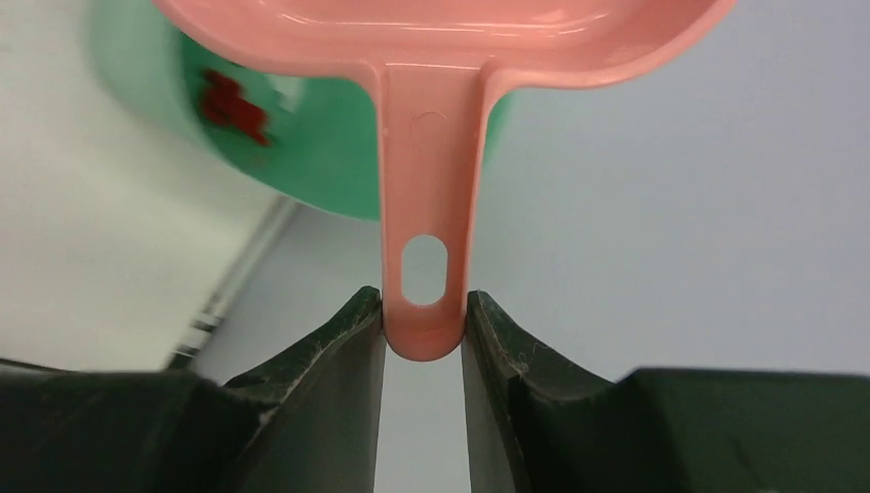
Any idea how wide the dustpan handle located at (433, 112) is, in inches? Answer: It measures about 1.0 inches.
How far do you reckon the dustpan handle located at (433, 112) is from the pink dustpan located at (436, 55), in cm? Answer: About 1.4 centimeters apart.
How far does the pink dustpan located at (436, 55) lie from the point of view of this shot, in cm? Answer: Approximately 11.1 centimeters.
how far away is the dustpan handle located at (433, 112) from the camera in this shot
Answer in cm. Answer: Looks like 11.1 centimeters.
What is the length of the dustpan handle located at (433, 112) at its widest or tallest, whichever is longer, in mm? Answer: Looks like 83 millimeters.
